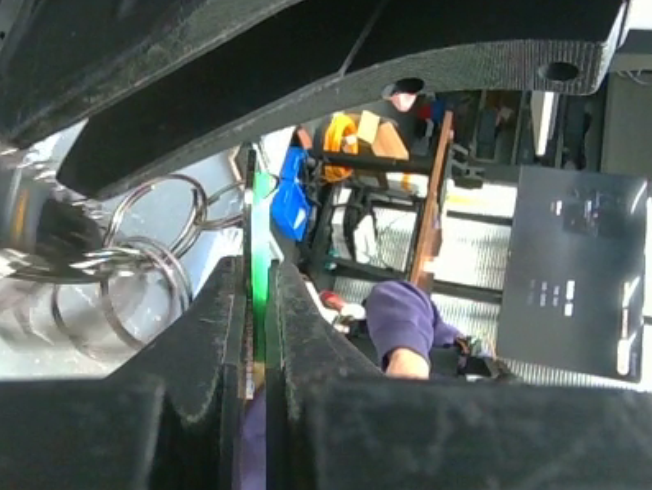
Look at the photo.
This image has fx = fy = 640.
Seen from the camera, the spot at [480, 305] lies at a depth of 375 centimeters.
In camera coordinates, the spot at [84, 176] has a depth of 14 centimeters.
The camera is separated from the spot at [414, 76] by 14 centimeters.
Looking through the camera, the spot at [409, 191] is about 370 centimeters away.
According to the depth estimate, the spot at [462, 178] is 329 centimeters from the camera.
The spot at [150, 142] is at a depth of 14 centimeters.
